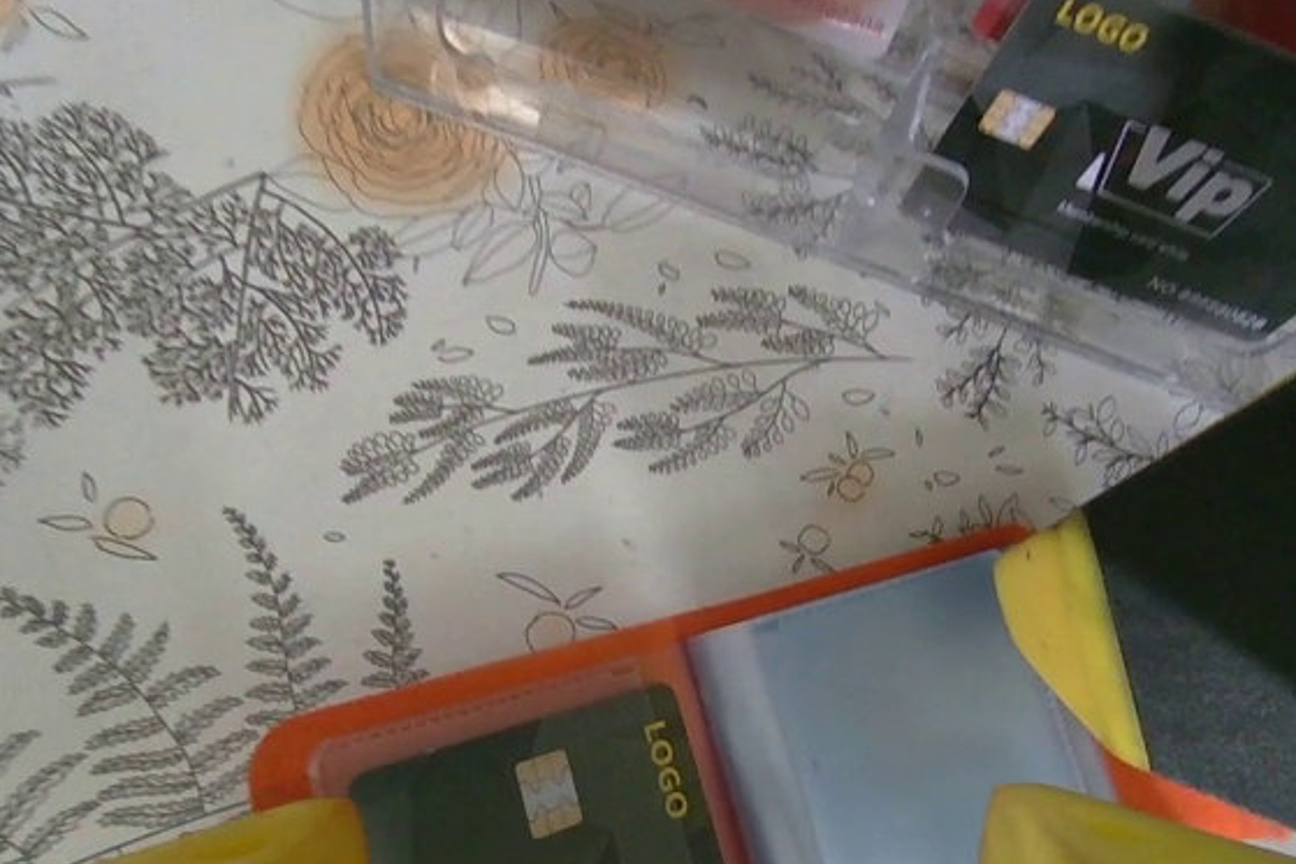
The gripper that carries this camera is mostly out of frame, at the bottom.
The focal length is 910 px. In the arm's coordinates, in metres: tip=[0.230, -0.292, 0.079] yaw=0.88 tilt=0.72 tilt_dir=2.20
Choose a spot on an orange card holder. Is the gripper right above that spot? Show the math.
Orange card holder: at (485, 714)
Spot straight below the gripper: (611, 805)
Gap right in the image: about -0.019 m
Gap up in the image: about 0.014 m
Image right, in the arm's axes = (cos(yaw), sin(yaw)) = (cos(0.88), sin(0.88)) = (0.637, 0.771)
Image up, in the arm's axes = (-sin(yaw), cos(yaw)) = (-0.771, 0.637)
Move = gap right * image right + gap up * image up = -0.019 * (0.637, 0.771) + 0.014 * (-0.771, 0.637) = (-0.023, -0.006) m
New position = tip + move = (0.230, -0.292) + (-0.023, -0.006) = (0.207, -0.298) m
Distance to move = sqrt((-0.023)^2 + (-0.006)^2) = 0.024 m
Lined up (within 0.02 m)? 0.024 >= 0.02, so no
